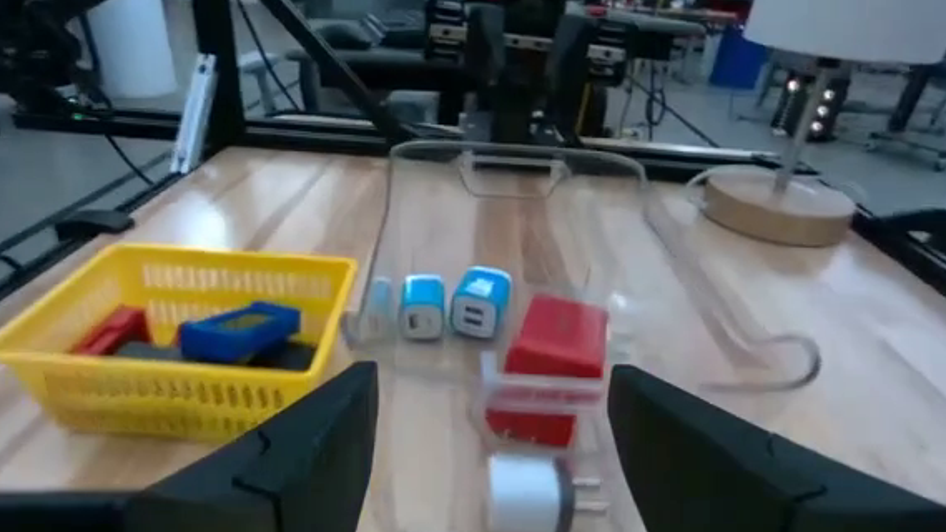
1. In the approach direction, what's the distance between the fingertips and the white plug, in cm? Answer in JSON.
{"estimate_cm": 8.0}
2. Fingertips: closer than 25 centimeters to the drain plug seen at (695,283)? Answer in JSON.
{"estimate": null}
